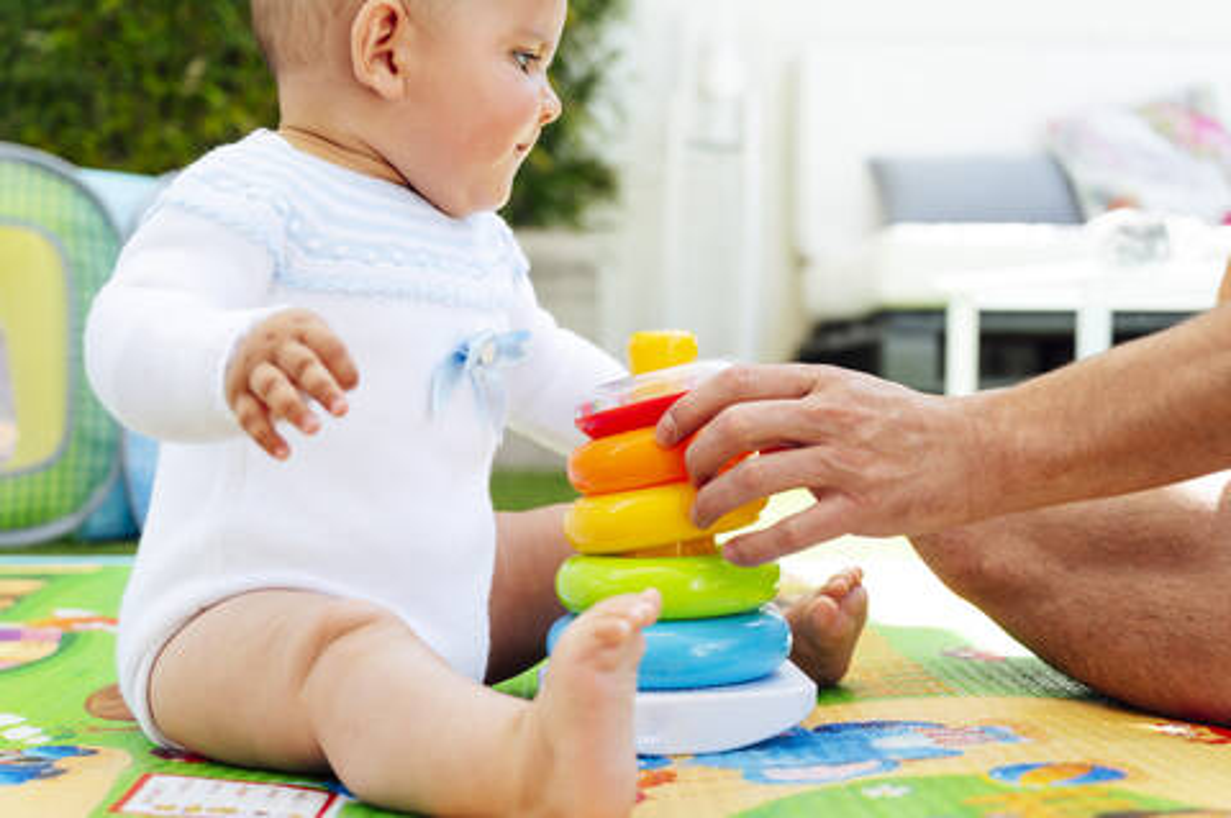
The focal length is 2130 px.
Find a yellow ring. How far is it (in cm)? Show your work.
Location: (644, 519)
Edge pixels: (565, 526), (762, 506)
Span in the image = sqrt((762 - 565)^2 + (526 - 506)^2) = 198 px
Physical span: about 9.8 cm
Depth = focal length * physical span / span in the image = 2130 * 9.8 / 198 = 105.4 cm
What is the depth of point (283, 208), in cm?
104.5
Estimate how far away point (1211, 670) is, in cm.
109.5
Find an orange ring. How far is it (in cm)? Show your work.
Location: (627, 462)
Edge pixels: (570, 470), (683, 457)
Span in the image = sqrt((683 - 570)^2 + (470 - 457)^2) = 114 px
Physical span: about 5.7 cm
Depth = focal length * physical span / span in the image = 2130 * 5.7 / 114 = 106.5 cm
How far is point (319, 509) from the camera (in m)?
1.038
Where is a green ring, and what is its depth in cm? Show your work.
Location: (670, 580)
Edge pixels: (557, 578), (775, 588)
Span in the image = sqrt((775 - 557)^2 + (588 - 578)^2) = 218 px
Physical span: about 10.8 cm
Depth = focal length * physical span / span in the image = 2130 * 10.8 / 218 = 105.5 cm
